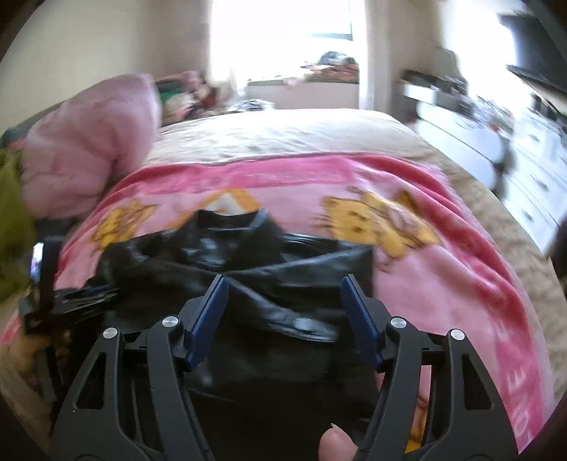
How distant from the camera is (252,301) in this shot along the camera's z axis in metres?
0.210

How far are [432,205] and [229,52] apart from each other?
2547 mm

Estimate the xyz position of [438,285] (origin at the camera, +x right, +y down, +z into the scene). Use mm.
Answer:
(209, 80, 232)

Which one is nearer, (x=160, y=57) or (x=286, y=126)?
(x=286, y=126)

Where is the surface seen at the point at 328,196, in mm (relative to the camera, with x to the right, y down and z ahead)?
(91, -60, 429)

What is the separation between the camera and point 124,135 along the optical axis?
551 mm

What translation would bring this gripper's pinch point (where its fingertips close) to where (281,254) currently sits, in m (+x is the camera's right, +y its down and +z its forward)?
(-0.003, 0.001, 0.165)

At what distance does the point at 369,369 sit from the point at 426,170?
51.8cm

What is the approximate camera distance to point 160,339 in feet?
0.211

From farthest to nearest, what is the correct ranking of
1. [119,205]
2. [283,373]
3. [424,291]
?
1. [119,205]
2. [424,291]
3. [283,373]

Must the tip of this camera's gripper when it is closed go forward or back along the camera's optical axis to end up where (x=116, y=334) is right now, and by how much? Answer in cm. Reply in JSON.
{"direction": "back", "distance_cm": 6.8}

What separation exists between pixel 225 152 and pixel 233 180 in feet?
0.919

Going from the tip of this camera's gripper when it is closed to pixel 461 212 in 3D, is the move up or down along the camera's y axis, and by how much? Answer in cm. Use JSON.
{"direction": "up", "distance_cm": 6.4}

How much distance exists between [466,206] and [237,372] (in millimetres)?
517

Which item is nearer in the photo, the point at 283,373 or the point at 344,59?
the point at 283,373

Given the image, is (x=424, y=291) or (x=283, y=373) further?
(x=424, y=291)

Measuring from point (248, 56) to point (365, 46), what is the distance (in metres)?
1.443

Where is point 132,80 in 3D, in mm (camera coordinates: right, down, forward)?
(-562, -542, 526)

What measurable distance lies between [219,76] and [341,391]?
8.904 feet

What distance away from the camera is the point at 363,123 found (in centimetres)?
97.6

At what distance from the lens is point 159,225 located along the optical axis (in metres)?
0.412

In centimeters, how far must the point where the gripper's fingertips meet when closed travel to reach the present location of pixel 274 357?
8.5

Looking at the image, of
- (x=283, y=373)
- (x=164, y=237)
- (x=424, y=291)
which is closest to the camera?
(x=283, y=373)

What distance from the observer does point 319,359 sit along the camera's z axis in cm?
16.2

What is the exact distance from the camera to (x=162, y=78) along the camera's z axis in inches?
61.83

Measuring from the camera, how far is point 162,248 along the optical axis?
31.5cm

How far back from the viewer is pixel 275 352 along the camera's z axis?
0.168 m
